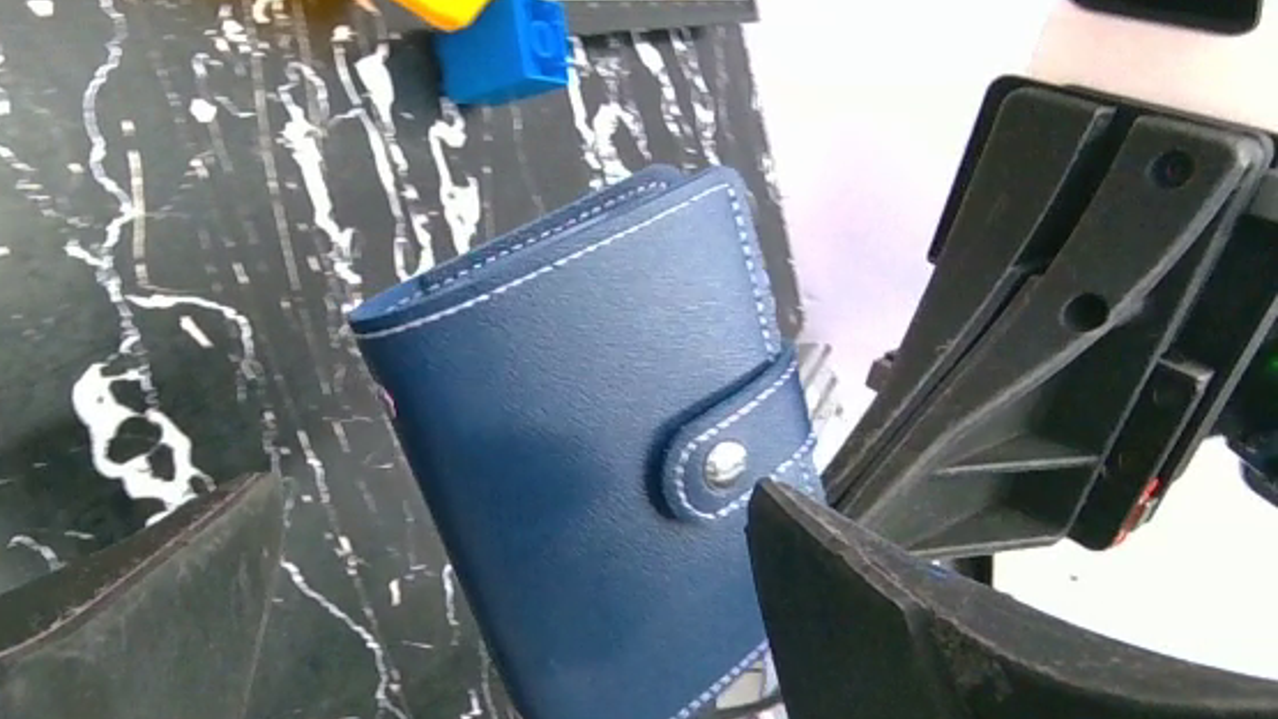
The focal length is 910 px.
The spot occupied by the blue block at pixel (507, 56) is where the card holder at pixel (583, 374) needs to end up; what move in the camera's left/right, up/down and forward/back directions gets it there? A rough figure will do. 16 millimeters left, 120 millimeters up, 175 millimeters forward
Is the card holder at pixel (583, 374) thinner than 120 millimeters in width? (Y/N) Y
